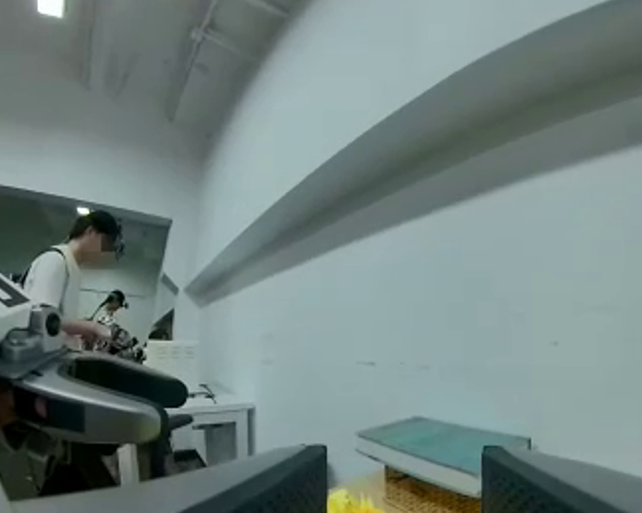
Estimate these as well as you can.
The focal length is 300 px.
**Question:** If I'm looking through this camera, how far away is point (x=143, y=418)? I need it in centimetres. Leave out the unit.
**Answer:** 16.6

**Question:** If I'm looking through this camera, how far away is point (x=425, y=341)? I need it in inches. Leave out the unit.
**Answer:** 22.9

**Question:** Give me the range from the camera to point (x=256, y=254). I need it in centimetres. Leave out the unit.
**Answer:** 157.6

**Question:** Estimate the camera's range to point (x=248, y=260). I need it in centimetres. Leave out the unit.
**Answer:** 166.9

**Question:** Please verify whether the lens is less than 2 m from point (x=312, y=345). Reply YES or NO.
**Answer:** YES

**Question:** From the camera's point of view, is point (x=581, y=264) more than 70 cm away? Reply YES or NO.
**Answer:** NO

